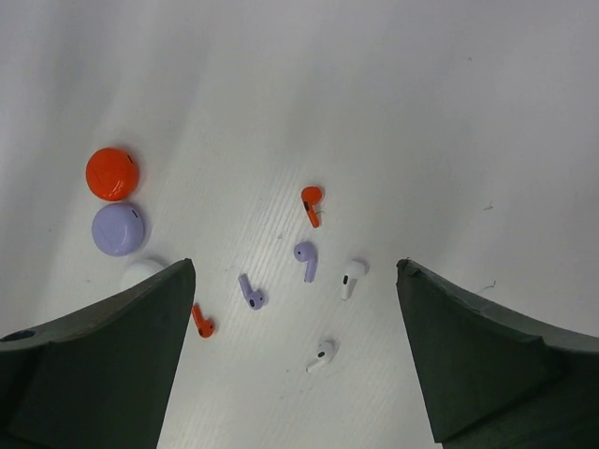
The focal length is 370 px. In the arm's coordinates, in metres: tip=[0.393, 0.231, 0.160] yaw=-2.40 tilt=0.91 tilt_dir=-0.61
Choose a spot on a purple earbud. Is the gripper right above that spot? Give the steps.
Purple earbud: pixel (304, 252)
Spot straight below the gripper: (346, 244)
Offset right in the image: about -0.032 m
Offset up in the image: about -0.005 m
Image right, in the arm's axes = (cos(yaw), sin(yaw)) = (cos(-2.40), sin(-2.40)) = (-0.737, -0.675)
Image up, in the arm's axes = (-sin(yaw), cos(yaw)) = (0.675, -0.737)
Move = offset right * image right + offset up * image up = -0.032 * (-0.737, -0.675) + (-0.005) * (0.675, -0.737) = (0.020, 0.025) m
New position = tip + move = (0.393, 0.231) + (0.020, 0.025) = (0.413, 0.256) m
Distance to move = sqrt(0.020^2 + 0.025^2) = 0.032 m
Lined up (within 0.02 m)? 0.032 >= 0.02, so no
